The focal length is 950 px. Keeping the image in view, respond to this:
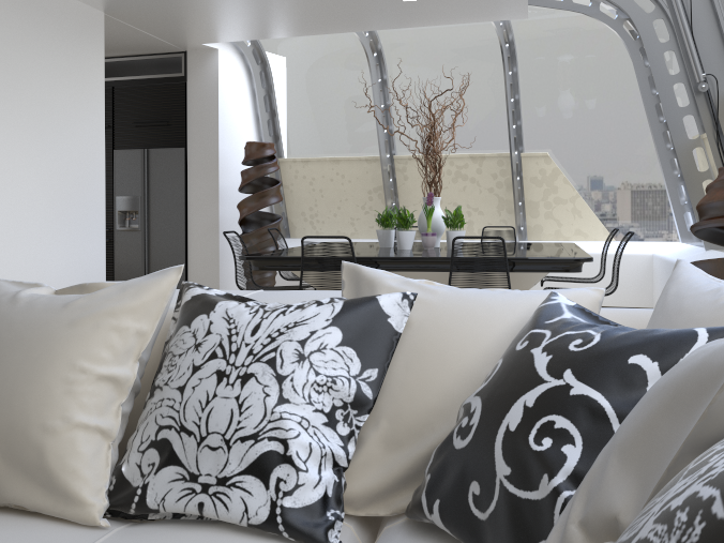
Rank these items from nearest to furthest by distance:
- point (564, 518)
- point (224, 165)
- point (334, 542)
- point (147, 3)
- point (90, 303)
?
point (564, 518) → point (334, 542) → point (90, 303) → point (147, 3) → point (224, 165)

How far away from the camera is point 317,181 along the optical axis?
38.2ft

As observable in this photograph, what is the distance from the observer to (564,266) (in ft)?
21.1

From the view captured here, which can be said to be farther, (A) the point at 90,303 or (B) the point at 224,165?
(B) the point at 224,165

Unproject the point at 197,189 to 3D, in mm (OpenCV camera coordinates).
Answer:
(-1868, -943, 10887)

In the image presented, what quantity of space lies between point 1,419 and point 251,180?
27.4ft

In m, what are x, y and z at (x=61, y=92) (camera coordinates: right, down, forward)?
(-2.51, -1.50, 8.00)

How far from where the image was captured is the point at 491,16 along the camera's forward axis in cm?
877

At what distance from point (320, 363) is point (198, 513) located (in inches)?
14.0

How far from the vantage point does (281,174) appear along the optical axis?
11.8 metres

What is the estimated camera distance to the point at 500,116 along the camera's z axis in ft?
34.5

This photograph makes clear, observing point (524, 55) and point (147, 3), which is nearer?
point (147, 3)

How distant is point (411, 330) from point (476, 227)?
914 centimetres

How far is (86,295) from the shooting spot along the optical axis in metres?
2.07

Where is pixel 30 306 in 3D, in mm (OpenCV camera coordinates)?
(-713, 75, 2090)

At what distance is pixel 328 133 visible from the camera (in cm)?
1145

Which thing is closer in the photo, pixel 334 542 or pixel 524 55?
pixel 334 542

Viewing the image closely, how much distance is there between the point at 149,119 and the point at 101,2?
285cm

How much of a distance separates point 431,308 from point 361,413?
286 mm

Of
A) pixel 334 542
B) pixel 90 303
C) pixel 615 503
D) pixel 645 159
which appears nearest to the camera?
pixel 615 503

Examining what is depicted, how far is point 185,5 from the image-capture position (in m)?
8.42

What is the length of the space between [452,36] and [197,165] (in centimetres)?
322

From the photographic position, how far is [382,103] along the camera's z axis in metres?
11.0
